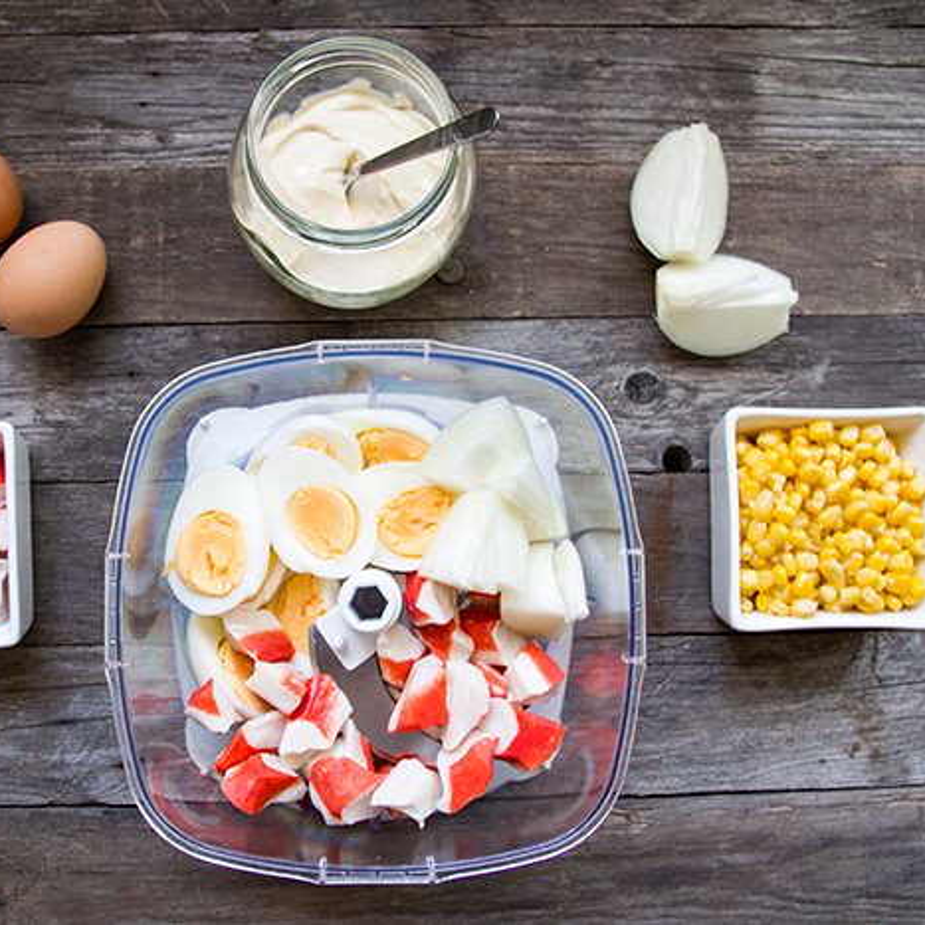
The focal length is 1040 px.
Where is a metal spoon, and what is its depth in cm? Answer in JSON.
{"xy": [428, 143], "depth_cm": 37.4}
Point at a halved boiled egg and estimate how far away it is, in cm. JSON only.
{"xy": [216, 541], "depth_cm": 41.5}
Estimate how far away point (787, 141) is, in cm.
50.2
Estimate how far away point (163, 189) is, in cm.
49.3
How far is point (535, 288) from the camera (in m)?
0.493
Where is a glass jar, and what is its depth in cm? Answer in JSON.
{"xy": [347, 248], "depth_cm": 39.7}
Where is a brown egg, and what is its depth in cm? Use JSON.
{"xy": [48, 280], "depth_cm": 44.4}
